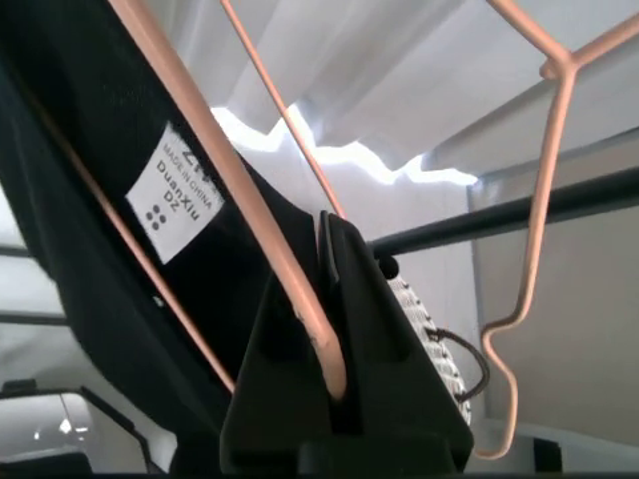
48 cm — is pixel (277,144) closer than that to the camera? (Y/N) N
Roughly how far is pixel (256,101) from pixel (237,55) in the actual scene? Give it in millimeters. 158 mm
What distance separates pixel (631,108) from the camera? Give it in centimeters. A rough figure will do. 101 cm
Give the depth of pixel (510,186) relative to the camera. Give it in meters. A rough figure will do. 1.39 m
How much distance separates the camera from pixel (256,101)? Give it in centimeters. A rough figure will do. 101 cm
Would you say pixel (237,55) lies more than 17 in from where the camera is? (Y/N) Y
